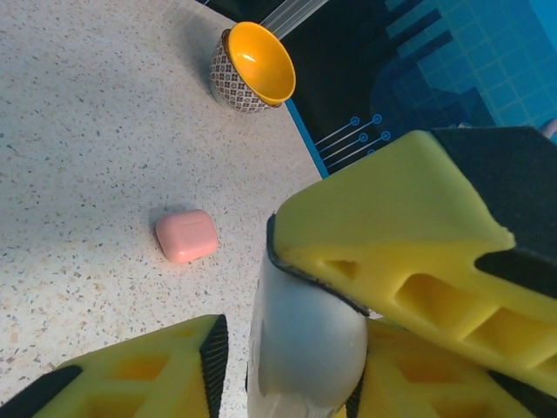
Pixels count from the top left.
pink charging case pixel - (185,235)
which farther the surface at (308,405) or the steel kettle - Not in frame.
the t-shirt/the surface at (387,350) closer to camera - Not in view.
